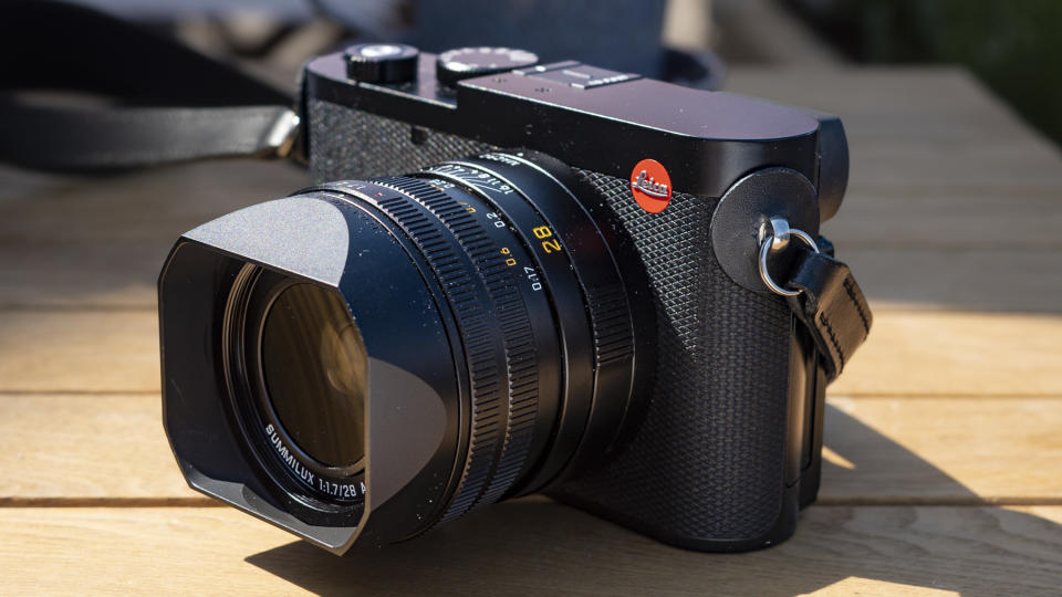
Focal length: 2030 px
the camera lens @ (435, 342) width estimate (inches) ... 2.5
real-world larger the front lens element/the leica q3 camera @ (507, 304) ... leica q3 camera
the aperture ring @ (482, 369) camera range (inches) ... 14.0
